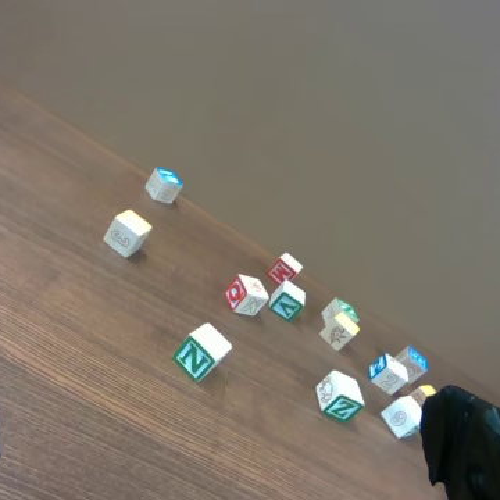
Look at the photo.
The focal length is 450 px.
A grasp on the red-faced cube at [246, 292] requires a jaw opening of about 39 mm.
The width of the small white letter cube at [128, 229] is 34 mm.
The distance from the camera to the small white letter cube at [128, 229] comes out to 421 mm.
